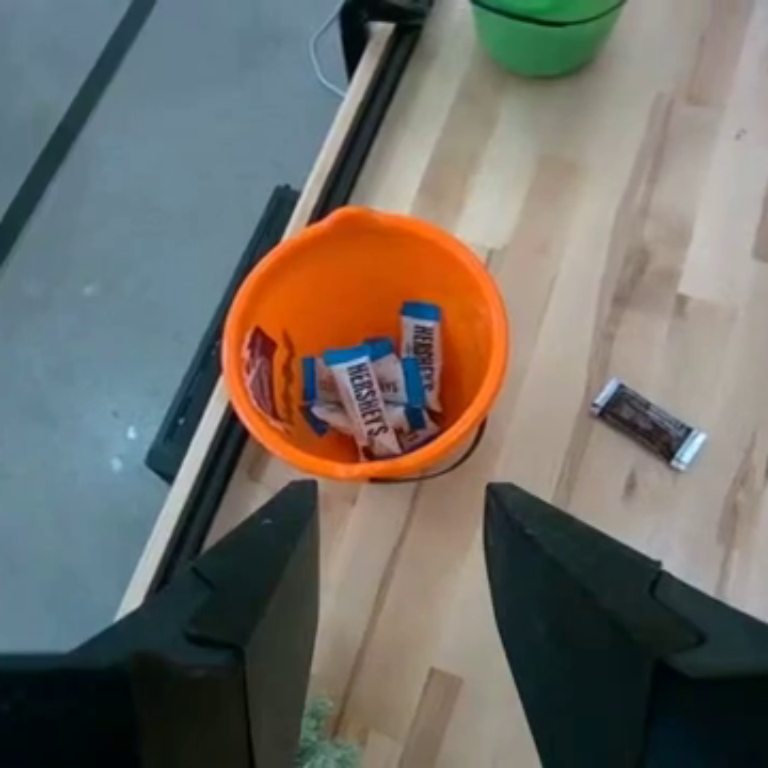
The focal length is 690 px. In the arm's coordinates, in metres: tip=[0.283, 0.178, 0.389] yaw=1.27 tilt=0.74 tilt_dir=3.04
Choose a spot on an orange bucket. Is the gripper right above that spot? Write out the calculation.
Orange bucket: pixel (368, 344)
Going straight down, the gripper lands at: (462, 628)
Offset right in the image ≈ -0.052 m
Offset up in the image ≈ 0.183 m
Image right, in the arm's axes = (cos(yaw), sin(yaw)) = (cos(1.27), sin(1.27)) = (0.296, 0.955)
Image up, in the arm's axes = (-sin(yaw), cos(yaw)) = (-0.955, 0.296)
Move = offset right × image right + offset up × image up = -0.052 × (0.296, 0.955) + 0.183 × (-0.955, 0.296) = (-0.190, 0.005) m
Target = tip + move = (0.283, 0.178) + (-0.190, 0.005) = (0.093, 0.183) m
Distance to move = √((-0.190)² + 0.005²) = 0.190 m
Lined up (within 0.02 m)? 0.190 ≥ 0.02, so no
